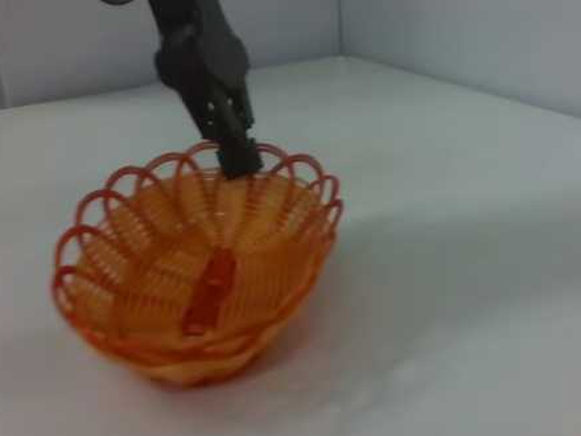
Which is nearer to us in this shot, point (5, 119) or point (267, 25)?
Answer:
Point (5, 119).
Any basket in view?
Answer:
Yes.
